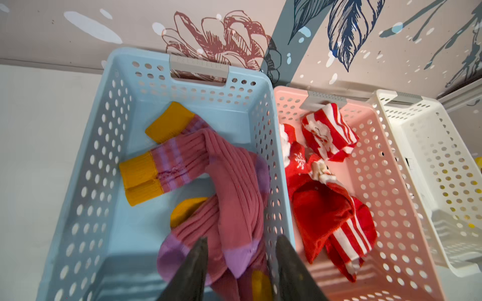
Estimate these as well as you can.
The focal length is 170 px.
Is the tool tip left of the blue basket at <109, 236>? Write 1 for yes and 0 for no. 0
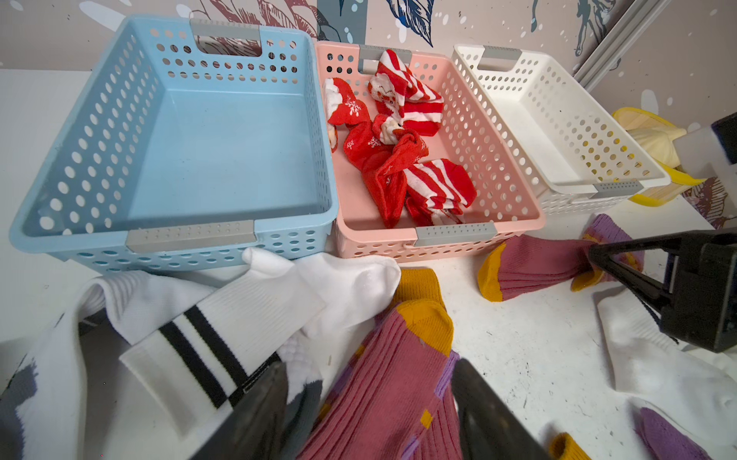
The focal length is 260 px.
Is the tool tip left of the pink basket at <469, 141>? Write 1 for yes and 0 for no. 1
